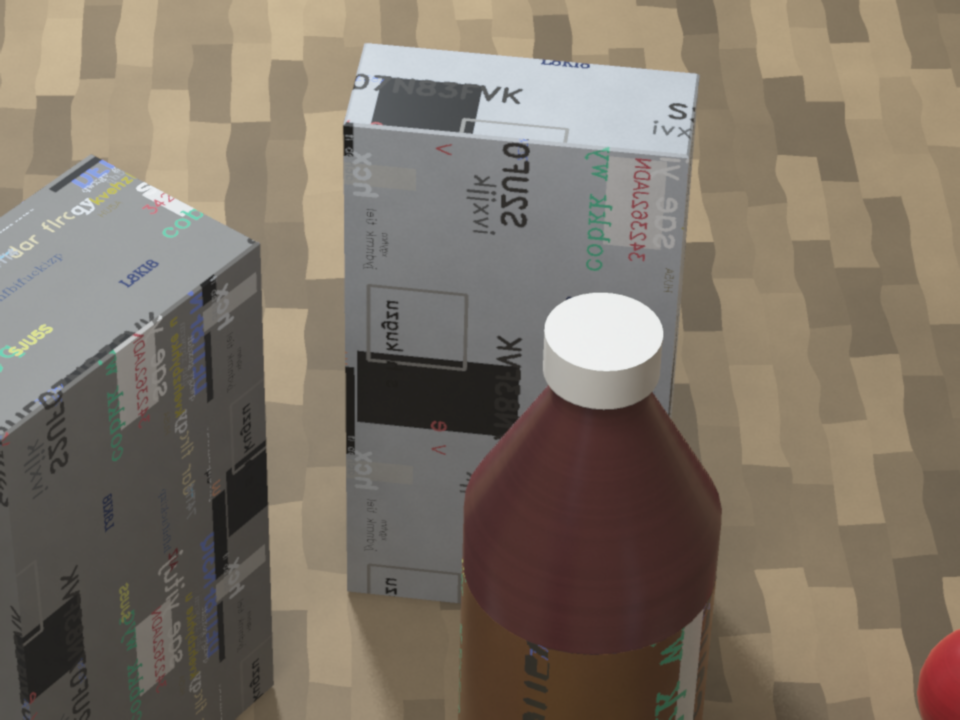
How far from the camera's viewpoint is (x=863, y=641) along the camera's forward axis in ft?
3.356

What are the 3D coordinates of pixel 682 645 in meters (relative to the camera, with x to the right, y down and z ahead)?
(0.054, 0.076, 0.862)

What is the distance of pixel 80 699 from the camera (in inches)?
35.89

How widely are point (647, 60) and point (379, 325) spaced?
1.070 ft

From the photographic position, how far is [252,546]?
0.954 meters

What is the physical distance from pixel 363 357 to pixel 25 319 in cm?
13.8

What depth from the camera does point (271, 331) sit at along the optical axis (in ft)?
3.700

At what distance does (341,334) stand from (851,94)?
0.238 m

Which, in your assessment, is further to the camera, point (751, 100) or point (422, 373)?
point (751, 100)

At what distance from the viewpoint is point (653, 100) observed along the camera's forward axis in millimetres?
920

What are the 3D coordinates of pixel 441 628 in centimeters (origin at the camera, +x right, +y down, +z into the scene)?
(-1.2, 8.5, 102.3)

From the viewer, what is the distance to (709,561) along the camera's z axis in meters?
0.852

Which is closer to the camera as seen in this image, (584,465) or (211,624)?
(584,465)

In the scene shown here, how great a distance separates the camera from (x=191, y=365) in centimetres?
88.3

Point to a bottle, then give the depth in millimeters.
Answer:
(590, 539), 832 millimeters

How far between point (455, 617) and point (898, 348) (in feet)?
0.665

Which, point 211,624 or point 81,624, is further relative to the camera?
point 211,624

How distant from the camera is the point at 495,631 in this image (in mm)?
859
